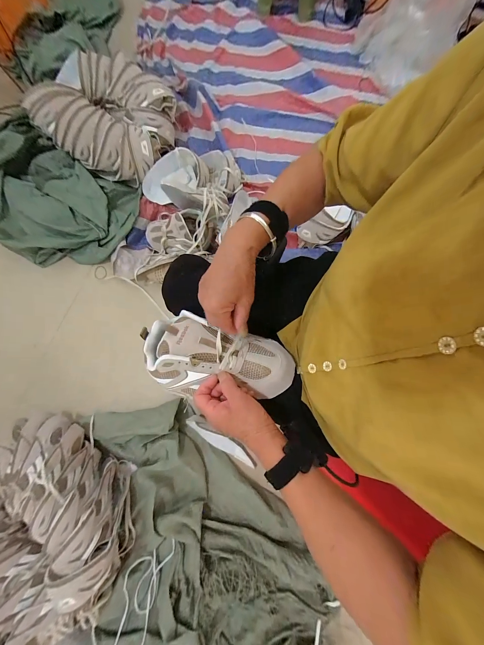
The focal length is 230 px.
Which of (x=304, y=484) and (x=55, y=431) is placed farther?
(x=55, y=431)

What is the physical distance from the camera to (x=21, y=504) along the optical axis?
537 millimetres

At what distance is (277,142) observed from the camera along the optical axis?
2.990ft

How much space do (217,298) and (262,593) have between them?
2.631 feet

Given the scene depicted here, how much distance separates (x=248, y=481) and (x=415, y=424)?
606 millimetres

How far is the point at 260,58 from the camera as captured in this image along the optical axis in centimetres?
99.6

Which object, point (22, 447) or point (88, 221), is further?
point (88, 221)

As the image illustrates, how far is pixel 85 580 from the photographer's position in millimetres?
480

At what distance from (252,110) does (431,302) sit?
3.700 feet

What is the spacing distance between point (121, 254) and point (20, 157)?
556 mm

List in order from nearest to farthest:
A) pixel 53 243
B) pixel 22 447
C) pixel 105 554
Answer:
pixel 105 554, pixel 22 447, pixel 53 243

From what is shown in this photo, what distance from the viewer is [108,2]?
1008mm

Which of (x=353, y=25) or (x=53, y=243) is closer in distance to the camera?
(x=53, y=243)

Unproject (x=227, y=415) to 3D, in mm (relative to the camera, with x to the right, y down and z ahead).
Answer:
(-19, 122, 297)

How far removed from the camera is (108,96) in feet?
2.521

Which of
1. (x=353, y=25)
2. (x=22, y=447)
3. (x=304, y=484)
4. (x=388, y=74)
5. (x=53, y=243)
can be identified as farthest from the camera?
(x=353, y=25)

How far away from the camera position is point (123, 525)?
2.038ft

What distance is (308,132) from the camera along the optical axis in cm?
91.4

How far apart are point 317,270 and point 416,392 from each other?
0.917ft

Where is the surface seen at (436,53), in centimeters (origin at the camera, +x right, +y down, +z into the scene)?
(74.2, -102.6, 86.4)

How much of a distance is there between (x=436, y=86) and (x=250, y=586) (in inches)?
37.85

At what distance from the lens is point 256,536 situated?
2.058ft

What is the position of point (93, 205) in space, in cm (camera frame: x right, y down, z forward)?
(-51.3, -40.3, 78.0)
